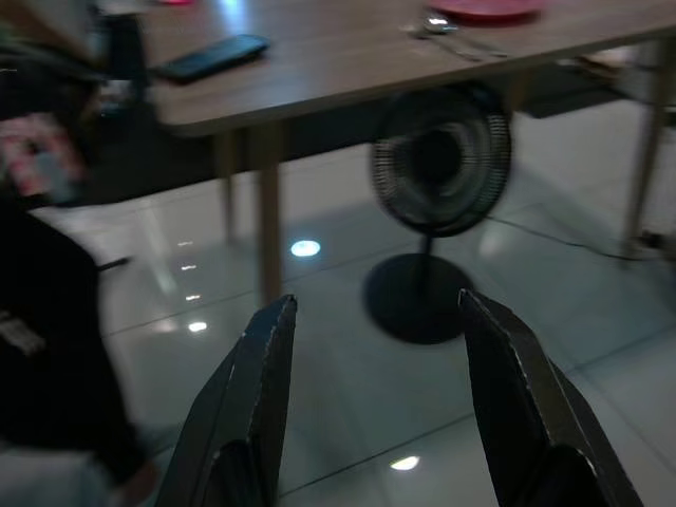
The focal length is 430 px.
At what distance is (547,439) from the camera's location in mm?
66

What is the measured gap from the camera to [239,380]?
7.7 cm

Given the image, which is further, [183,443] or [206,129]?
[206,129]

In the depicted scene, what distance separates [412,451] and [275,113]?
2.376ft

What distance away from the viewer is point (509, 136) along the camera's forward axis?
87.6 centimetres

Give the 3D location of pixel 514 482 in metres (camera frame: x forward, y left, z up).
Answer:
(0.073, -0.029, -0.039)

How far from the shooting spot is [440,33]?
2.191 ft

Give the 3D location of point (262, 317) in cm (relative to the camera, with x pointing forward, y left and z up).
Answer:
(9.0, 1.6, -1.4)

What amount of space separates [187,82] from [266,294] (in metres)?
0.36

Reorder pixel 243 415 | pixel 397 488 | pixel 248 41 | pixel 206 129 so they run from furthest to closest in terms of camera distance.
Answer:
pixel 397 488 > pixel 248 41 > pixel 206 129 > pixel 243 415

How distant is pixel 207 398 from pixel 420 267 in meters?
1.03

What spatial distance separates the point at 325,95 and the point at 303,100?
0.03 metres

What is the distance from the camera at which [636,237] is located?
117.5cm

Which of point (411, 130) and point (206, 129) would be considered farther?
point (411, 130)

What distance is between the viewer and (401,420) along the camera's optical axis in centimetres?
92.8

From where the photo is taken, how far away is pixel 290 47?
0.65m

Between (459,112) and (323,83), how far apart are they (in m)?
0.41

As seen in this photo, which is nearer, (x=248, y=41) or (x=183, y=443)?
(x=183, y=443)

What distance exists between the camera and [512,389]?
77mm

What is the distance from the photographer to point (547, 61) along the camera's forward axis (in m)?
0.61

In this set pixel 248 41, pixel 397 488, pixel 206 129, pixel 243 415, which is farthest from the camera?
pixel 397 488

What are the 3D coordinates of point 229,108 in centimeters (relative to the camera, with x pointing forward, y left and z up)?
(50.4, 13.1, 16.9)

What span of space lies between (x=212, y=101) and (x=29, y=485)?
2.894ft
